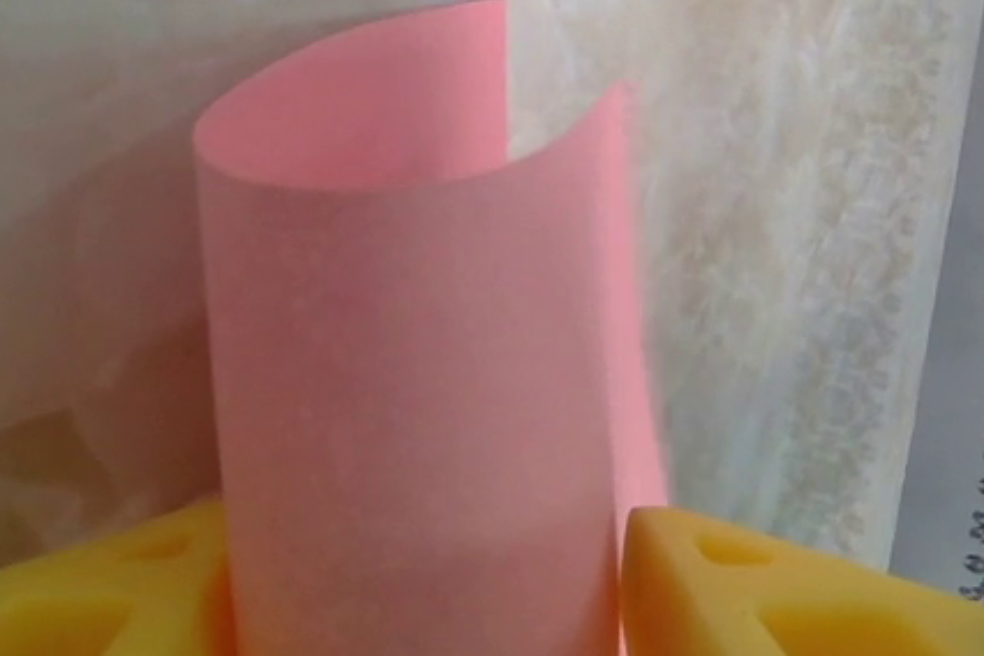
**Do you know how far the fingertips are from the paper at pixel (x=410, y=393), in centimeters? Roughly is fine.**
3 cm.

